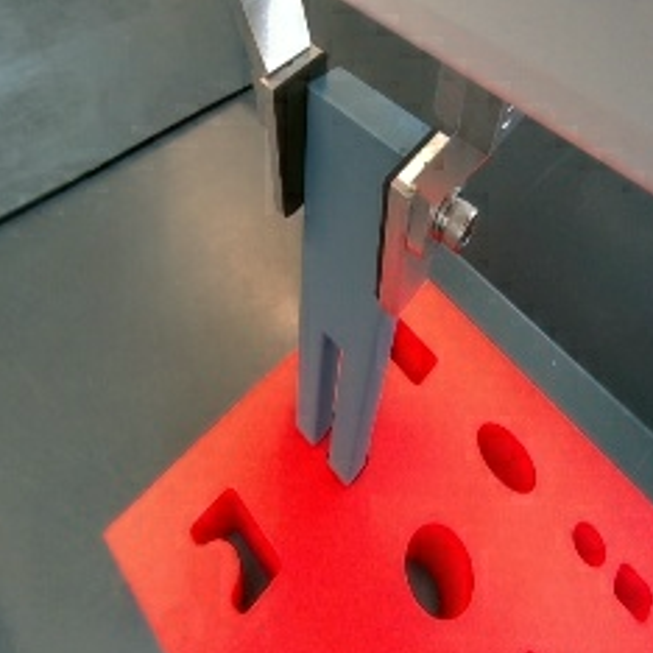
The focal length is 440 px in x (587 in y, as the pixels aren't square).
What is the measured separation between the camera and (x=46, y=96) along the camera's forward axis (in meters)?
0.36

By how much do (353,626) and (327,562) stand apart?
2.4 centimetres

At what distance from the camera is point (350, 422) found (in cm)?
19.3

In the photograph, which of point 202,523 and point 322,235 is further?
point 202,523

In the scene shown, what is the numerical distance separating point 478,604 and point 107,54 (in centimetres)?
43.1

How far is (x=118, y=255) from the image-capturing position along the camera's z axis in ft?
1.14

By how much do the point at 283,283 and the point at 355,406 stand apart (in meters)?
0.19

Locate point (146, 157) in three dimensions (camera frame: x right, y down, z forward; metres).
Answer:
(-0.168, -0.118, 0.403)

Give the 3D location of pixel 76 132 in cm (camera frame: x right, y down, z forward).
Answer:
(-21.6, -12.6, 37.2)

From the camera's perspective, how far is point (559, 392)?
0.34 meters

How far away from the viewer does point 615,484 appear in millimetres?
252

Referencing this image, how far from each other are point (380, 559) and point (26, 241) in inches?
12.76

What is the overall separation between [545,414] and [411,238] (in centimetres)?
20.3

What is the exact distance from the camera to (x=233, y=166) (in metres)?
0.41

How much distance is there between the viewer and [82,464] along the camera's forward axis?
26.7 cm

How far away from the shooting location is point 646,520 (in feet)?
0.80

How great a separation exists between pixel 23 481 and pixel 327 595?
192mm

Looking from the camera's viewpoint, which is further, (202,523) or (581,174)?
(581,174)

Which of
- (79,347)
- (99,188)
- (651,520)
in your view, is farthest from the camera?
(99,188)

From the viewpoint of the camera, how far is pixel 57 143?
1.193 feet

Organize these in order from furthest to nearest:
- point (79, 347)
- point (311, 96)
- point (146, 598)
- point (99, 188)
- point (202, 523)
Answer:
point (99, 188) → point (79, 347) → point (202, 523) → point (146, 598) → point (311, 96)

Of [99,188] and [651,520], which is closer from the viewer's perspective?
[651,520]

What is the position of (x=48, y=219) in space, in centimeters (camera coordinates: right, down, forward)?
(-22.9, -6.6, 35.4)
